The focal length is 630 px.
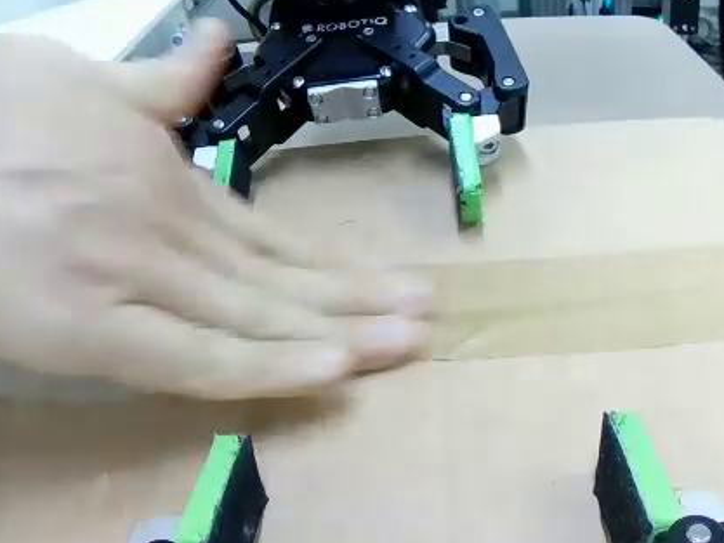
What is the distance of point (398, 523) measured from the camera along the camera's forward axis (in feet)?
0.44

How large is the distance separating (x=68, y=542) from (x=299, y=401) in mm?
76

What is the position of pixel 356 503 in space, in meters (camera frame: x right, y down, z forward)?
(-0.001, 0.054, 0.141)

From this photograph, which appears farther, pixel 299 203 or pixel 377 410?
pixel 299 203

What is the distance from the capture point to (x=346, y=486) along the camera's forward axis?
145 millimetres

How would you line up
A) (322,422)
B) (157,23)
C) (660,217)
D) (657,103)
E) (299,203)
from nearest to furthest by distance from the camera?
(322,422) → (660,217) → (299,203) → (657,103) → (157,23)

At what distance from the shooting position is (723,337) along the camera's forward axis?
6.32 inches

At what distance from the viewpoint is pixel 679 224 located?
0.20 meters

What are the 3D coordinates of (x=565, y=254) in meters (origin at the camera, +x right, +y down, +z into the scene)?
(0.070, -0.006, 0.210)

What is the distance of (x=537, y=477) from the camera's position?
0.14 m

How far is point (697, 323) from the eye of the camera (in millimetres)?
167

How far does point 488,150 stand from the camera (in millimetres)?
240

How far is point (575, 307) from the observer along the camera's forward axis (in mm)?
190

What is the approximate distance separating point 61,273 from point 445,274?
124mm

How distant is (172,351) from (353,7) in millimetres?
186

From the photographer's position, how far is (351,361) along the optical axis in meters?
0.18

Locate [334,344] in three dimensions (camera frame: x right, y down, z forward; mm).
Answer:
(-8, 20, 174)

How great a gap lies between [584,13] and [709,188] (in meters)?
1.41

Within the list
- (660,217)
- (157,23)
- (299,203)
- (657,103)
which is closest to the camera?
(660,217)

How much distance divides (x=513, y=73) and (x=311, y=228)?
0.332 ft

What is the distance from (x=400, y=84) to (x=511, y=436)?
0.536ft

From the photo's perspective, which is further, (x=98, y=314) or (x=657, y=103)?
(x=657, y=103)

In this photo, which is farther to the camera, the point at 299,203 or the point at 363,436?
the point at 299,203
